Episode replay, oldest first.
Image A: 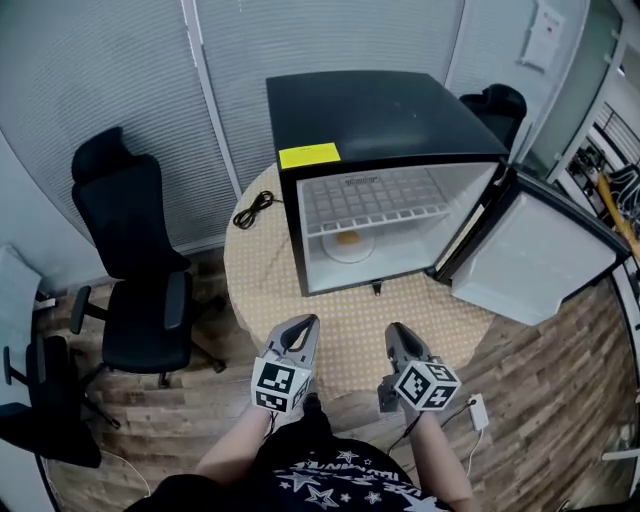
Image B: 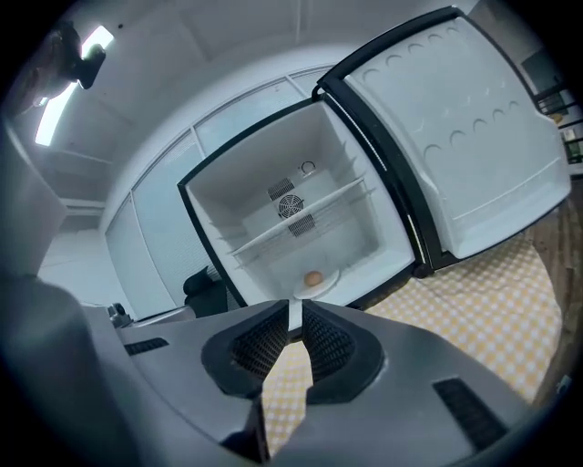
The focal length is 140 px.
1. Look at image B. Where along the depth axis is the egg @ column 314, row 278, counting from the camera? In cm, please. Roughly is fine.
The camera is 39 centimetres from the egg @ column 314, row 278.
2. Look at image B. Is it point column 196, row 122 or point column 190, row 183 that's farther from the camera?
That's point column 196, row 122.
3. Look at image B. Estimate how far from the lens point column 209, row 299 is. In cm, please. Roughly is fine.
Looks like 88 centimetres.
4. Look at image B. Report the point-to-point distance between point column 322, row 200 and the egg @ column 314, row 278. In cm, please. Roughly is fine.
My estimate is 23 centimetres.
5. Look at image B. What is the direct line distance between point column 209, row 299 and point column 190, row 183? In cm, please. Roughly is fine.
Around 94 centimetres, point to point.
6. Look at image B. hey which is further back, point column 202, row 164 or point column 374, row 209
It would be point column 374, row 209.
